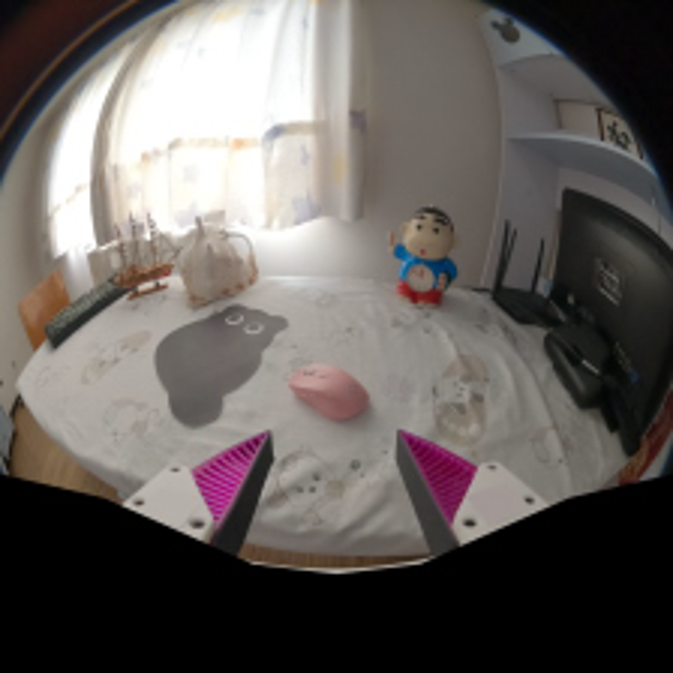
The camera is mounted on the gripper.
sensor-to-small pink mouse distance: 32.3 cm
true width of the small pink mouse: 6.2 cm
